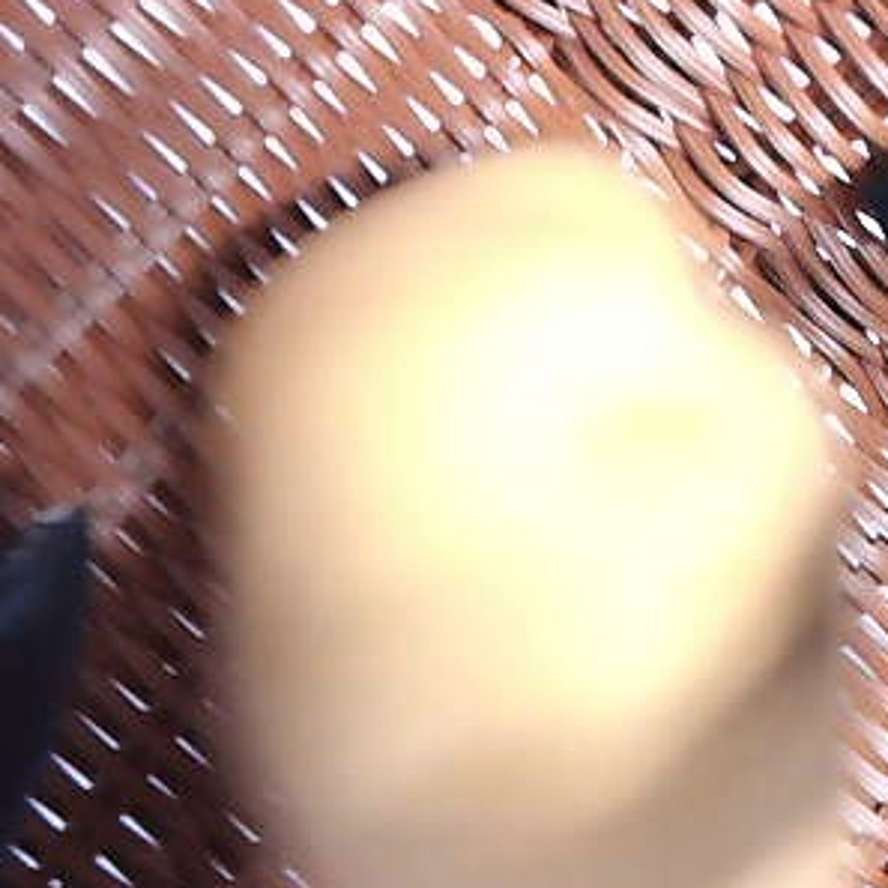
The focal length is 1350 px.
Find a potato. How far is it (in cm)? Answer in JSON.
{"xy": [533, 482], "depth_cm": 15.4}
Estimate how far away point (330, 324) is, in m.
0.167
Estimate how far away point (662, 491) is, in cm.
15.6
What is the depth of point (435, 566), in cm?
15.1
